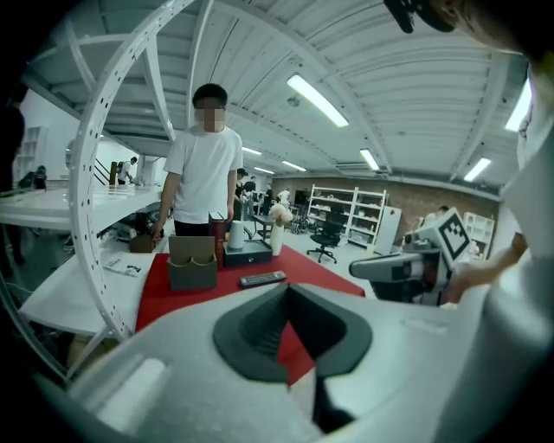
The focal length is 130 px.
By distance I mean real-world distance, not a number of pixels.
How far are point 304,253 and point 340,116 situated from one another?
2.69 meters

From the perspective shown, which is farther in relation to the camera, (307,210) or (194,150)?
(307,210)

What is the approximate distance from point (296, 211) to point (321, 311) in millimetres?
5815

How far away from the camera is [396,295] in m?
0.16

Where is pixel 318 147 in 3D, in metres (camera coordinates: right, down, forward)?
(1.061, -2.217, 3.674)

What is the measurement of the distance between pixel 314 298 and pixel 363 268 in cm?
13.0

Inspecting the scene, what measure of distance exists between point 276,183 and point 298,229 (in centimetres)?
338.1

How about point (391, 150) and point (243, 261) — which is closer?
point (243, 261)

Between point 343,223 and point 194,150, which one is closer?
point 194,150

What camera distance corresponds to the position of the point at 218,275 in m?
0.47

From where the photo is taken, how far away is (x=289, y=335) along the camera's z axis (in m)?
0.28

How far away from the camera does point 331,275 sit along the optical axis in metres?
0.63

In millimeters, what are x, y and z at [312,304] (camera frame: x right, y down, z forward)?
(18, 54, 73)

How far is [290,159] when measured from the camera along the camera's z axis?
507.4 centimetres

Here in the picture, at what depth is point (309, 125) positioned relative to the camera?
8.479 feet

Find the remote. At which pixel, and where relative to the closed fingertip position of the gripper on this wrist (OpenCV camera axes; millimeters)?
(261, 279), offset (-93, 184, 366)

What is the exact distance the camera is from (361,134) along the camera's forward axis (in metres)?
2.37

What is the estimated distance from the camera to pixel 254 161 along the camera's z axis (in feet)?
17.18
